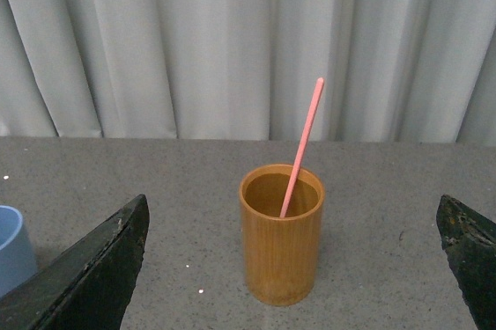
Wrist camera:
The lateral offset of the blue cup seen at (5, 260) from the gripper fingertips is 23.7 cm left.
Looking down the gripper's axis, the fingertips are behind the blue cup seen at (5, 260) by 13.5 cm.
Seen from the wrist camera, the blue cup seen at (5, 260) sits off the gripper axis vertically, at 19.4 cm down.
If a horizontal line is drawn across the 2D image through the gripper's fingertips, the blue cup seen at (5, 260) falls below it.
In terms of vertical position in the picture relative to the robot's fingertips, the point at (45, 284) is further down.
